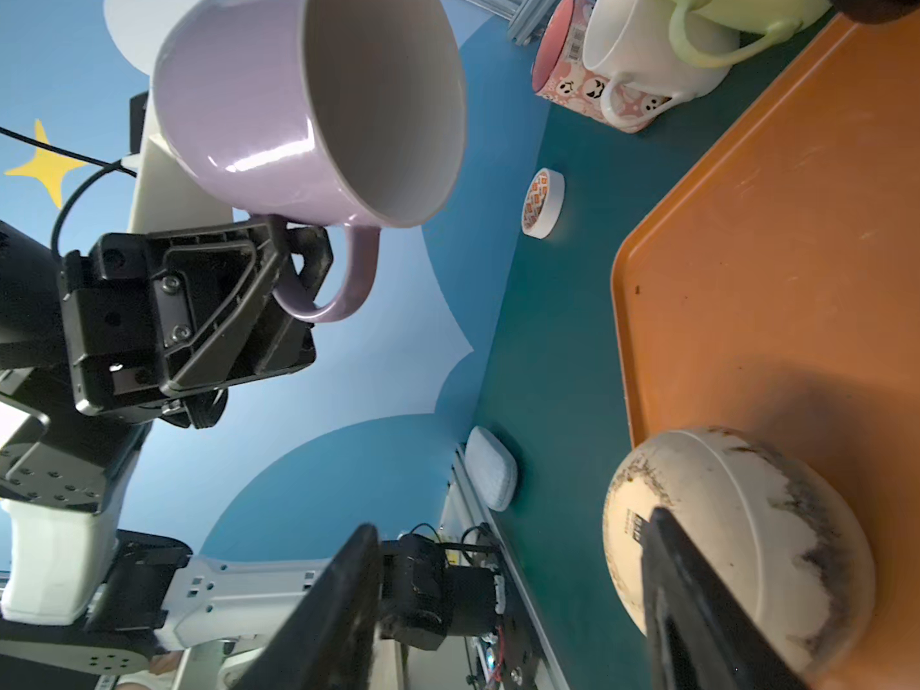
Input: Is the upturned cream mug seen at (750, 516) lost if only the left half of the frame is kept?
Output: Yes
Input: Which direction, right or left in the image, do you nudge the pink panda mug seen at (570, 84) to move it farther from the upturned cream mug seen at (750, 516)?
Output: Left
Input: Which is nearer to bumping into the bottom border of the picture: the upturned cream mug seen at (750, 516) or the pink panda mug seen at (570, 84)?
Output: The upturned cream mug
Input: In a depth map from this camera where larger values mean farther, would the barcode sticker seen at (577, 40) have a smaller value than the upturned cream mug seen at (750, 516)?
Output: No
Input: With focus locked on the upturned cream mug seen at (750, 516), does the pink panda mug seen at (570, 84) sit in front of the focus or behind the focus?
Output: Behind the focus
